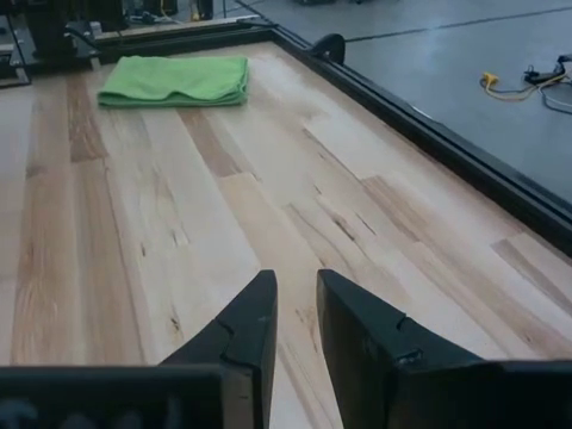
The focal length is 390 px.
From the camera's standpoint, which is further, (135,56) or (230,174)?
(135,56)

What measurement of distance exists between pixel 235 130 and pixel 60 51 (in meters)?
0.351

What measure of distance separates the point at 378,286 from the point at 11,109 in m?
0.510

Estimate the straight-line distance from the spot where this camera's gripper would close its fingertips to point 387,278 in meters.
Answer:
0.200

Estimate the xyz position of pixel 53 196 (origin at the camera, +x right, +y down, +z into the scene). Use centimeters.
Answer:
(-22.1, -1.8, 35.0)

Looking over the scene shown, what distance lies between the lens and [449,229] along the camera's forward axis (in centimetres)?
33.8

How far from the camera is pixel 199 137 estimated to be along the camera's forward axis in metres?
0.441

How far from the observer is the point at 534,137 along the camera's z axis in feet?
7.343

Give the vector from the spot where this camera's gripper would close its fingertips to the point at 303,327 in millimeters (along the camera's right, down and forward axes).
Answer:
(8, 56, 149)

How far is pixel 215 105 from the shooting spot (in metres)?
0.500

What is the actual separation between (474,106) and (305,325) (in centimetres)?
265.0

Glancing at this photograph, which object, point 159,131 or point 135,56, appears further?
point 135,56

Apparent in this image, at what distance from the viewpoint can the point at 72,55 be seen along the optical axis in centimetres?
57.9

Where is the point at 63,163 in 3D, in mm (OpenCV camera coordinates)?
(-235, -54, 392)

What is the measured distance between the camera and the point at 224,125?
1.516 ft

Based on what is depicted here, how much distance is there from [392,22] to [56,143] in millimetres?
4056

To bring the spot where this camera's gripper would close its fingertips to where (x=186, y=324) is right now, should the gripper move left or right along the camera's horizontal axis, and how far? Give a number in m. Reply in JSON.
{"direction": "left", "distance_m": 0.070}

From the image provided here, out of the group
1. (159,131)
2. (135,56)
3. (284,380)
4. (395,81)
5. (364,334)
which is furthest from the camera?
(395,81)

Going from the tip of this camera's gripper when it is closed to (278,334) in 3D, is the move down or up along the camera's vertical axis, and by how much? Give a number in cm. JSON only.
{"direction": "down", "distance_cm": 5.9}

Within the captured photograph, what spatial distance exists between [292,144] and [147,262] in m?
0.214

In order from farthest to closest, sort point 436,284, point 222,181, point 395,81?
1. point 395,81
2. point 222,181
3. point 436,284

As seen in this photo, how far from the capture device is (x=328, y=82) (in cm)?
56.9

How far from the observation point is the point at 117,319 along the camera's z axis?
0.834 ft

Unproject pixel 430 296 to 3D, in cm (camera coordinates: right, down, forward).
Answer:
(10.2, 5.8, 28.3)

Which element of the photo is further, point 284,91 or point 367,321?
point 284,91

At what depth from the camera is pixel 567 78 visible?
2.808 meters

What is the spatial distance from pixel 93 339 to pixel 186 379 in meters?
0.247
